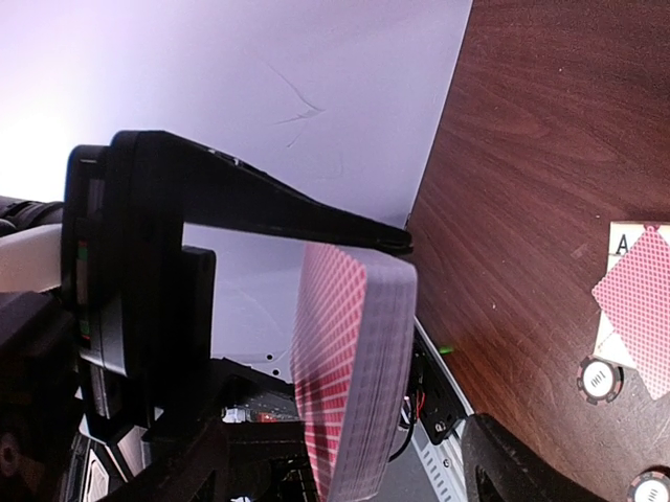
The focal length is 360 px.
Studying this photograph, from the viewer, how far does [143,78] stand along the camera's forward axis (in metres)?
0.37

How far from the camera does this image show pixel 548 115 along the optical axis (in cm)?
26.0

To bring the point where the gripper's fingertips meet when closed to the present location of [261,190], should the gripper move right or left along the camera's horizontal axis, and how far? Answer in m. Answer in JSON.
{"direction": "left", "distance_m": 0.022}

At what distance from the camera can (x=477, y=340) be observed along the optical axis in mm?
338

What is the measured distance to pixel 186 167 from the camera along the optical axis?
0.09 m

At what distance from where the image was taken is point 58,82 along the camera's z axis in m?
0.33

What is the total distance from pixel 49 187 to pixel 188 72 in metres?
0.28

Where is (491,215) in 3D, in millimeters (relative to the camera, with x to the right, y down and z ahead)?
(152, -33, 334)

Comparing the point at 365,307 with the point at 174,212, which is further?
the point at 174,212

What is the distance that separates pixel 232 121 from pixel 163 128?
3.74 inches

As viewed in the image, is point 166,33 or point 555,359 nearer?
point 555,359

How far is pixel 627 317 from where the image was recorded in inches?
6.68

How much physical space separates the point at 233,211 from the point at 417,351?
1.252ft

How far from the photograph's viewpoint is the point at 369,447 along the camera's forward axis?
70 mm

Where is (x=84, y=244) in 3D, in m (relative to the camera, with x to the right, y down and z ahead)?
(-0.071, -0.001, 0.081)

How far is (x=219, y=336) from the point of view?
24.28 inches

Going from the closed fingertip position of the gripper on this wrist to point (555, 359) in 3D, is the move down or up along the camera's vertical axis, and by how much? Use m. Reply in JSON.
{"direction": "down", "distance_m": 0.035}

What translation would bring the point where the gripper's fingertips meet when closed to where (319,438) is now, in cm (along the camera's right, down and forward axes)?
(-0.7, -0.5, -0.9)

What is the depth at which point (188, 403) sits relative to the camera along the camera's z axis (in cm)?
11.3

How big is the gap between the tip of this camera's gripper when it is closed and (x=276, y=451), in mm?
26

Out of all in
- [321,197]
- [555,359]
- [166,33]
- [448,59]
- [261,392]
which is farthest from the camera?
[321,197]

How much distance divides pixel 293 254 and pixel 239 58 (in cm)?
30.3

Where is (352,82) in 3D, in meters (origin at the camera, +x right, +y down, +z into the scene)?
(0.016, -0.217, 0.430)

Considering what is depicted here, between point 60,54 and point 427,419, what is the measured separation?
0.66 m

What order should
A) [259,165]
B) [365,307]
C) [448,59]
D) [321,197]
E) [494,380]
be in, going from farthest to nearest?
[321,197] → [259,165] → [448,59] → [494,380] → [365,307]

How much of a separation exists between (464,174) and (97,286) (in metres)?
0.37

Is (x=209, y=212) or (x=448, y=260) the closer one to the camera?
(x=209, y=212)
